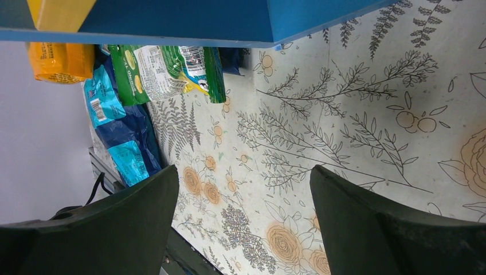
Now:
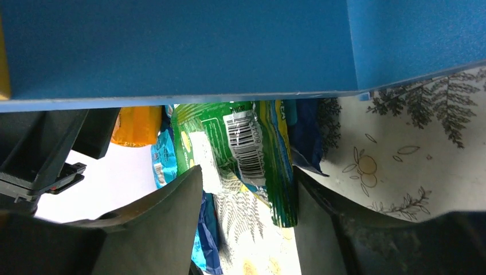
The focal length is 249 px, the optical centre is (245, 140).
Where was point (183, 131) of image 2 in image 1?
[127, 50]
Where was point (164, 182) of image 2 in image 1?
[103, 117]
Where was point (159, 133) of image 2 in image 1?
[94, 68]
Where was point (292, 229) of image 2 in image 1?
[221, 126]
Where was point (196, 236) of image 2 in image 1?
[141, 160]
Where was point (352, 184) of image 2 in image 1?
[259, 77]
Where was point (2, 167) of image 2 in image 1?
out of view
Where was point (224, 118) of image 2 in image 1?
hidden
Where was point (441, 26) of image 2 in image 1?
out of view
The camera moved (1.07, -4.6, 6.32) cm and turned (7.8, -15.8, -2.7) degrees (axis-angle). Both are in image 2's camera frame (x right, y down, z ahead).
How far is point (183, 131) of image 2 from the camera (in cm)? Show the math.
In image 1: (127, 50)
Lens distortion: small
With the camera's turn undone = (127, 50) rotated by (-7.8, 15.8, 2.7) degrees = (209, 89)
Shift in y = 89 - 131 = -42 px
Pixels from centre = 89 - 140 = -51 px
Depth = (focal length * move down - pixels from centre * move ahead) / shift = (249 * (-4.6) - (-51) * 6.32) / (-42) = (-1145.4 - (-322.32)) / (-42) = -823.08 / (-42) = 19.6 cm
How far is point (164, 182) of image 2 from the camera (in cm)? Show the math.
In image 1: (103, 117)
Lens distortion: small
With the camera's turn undone = (103, 117) rotated by (-7.8, 15.8, 2.7) degrees = (184, 147)
Shift in y = 147 - 182 = -35 px
Pixels from centre = 147 - 140 = 7 px
Depth = (focal length * move down - pixels from centre * move ahead) / shift = (249 * (-4.6) - 7 * 6.32) / (-35) = (-1145.4 - 44.24) / (-35) = -1189.64 / (-35) = 34.0 cm
